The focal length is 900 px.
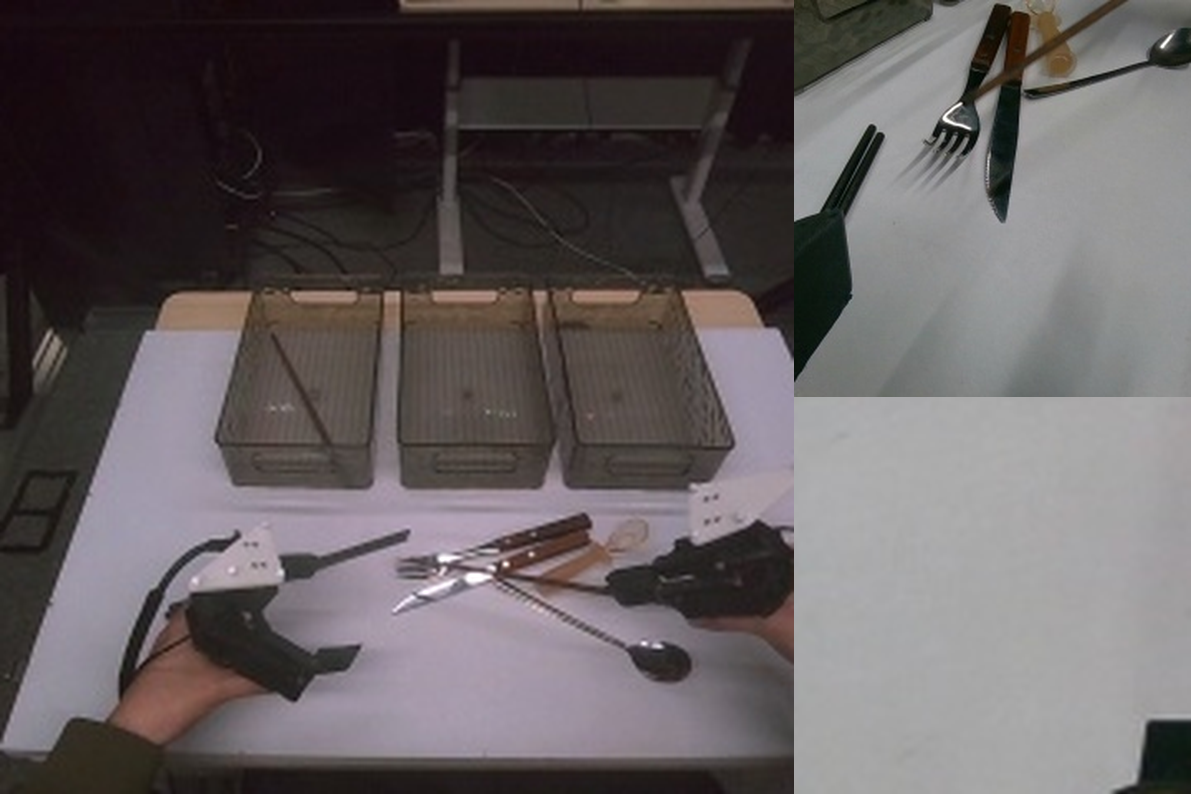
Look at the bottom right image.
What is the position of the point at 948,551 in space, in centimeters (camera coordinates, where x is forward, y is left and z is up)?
(22.0, 0.9, 1.0)

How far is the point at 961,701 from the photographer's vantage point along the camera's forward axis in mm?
196

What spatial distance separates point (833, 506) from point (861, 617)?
37 mm

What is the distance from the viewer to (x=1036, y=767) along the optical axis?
182 millimetres

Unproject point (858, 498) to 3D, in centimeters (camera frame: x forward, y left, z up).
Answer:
(23.9, 3.2, 2.4)

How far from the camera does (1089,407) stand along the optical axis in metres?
0.233

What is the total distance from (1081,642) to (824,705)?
0.057 metres

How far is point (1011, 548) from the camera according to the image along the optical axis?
215mm

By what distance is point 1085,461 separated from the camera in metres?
0.223

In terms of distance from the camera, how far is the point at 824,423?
0.259 m

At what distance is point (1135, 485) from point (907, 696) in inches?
2.80

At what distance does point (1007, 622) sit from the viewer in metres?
0.203

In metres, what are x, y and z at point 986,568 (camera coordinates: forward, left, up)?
(0.214, 0.000, 0.006)

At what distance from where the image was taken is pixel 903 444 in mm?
245

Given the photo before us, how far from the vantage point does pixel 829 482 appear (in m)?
0.245
